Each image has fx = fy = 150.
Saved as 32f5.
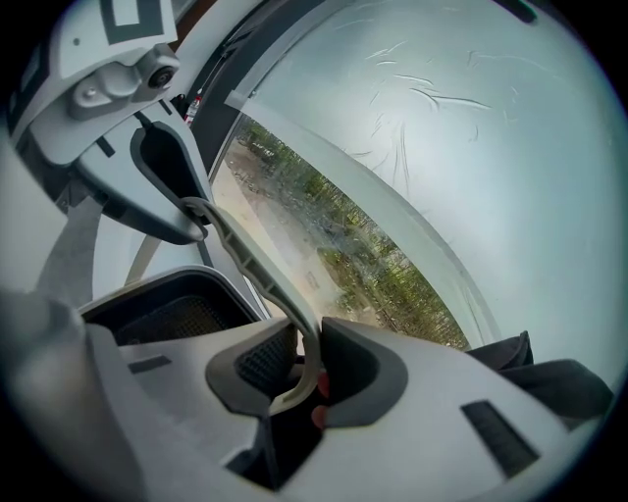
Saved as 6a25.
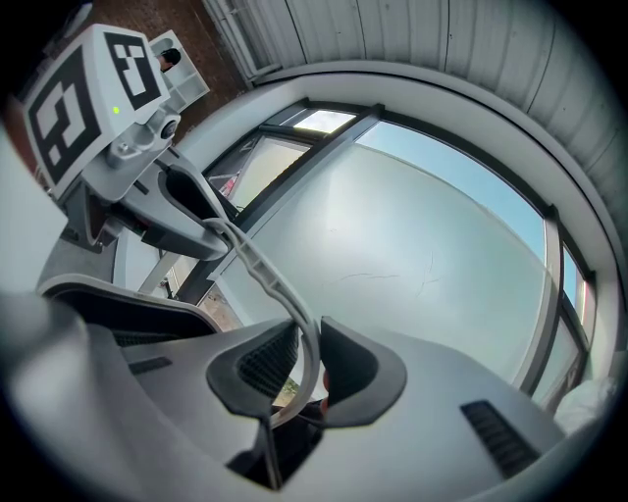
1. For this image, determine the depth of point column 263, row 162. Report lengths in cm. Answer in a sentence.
From where the picture was taken, point column 263, row 162 is about 121.1 cm away.
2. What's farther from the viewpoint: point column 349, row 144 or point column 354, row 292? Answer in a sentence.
In terms of distance to the camera, between point column 349, row 144 and point column 354, row 292 the larger belongs to point column 349, row 144.
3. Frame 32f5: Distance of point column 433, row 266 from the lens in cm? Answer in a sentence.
The camera sees point column 433, row 266 at a depth of 15.6 cm.
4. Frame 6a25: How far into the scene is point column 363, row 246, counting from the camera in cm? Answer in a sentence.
The camera is separated from point column 363, row 246 by 62.5 cm.
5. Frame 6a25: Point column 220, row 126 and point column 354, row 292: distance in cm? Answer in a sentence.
A straight line from point column 220, row 126 to point column 354, row 292 would be 160.7 cm long.
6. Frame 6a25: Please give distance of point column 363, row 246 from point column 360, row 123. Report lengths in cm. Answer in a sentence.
The estimated distance from point column 360, row 123 to point column 363, row 246 is 92.5 cm.
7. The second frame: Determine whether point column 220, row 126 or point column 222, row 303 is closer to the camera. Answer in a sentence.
Of point column 220, row 126 and point column 222, row 303, nearest the camera position is point column 222, row 303.
